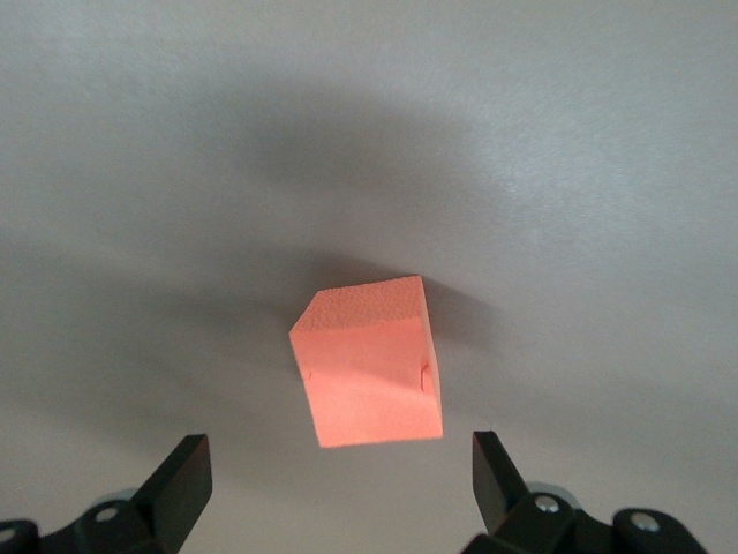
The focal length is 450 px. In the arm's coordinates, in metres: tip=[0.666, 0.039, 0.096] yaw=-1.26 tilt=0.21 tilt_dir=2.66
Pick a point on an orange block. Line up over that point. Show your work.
Orange block: at (362, 341)
Spot straight below the gripper: (358, 392)
Gap right in the picture ≈ 0.003 m
Gap up in the picture ≈ 0.024 m
Picture right, in the arm's axes = (cos(yaw), sin(yaw)) = (cos(-1.26), sin(-1.26)) = (0.306, -0.952)
Picture up, in the arm's axes = (-sin(yaw), cos(yaw)) = (0.952, 0.306)
Move = gap right · picture right + gap up · picture up = 0.003 · (0.306, -0.952) + 0.024 · (0.952, 0.306) = (0.024, 0.004) m
Goal = tip + move = (0.666, 0.039) + (0.024, 0.004) = (0.690, 0.043) m
Distance to move = √(0.024² + 0.004²) = 0.024 m
Lined up to begin with (within 0.02 m)? 0.024 ≥ 0.02, so no
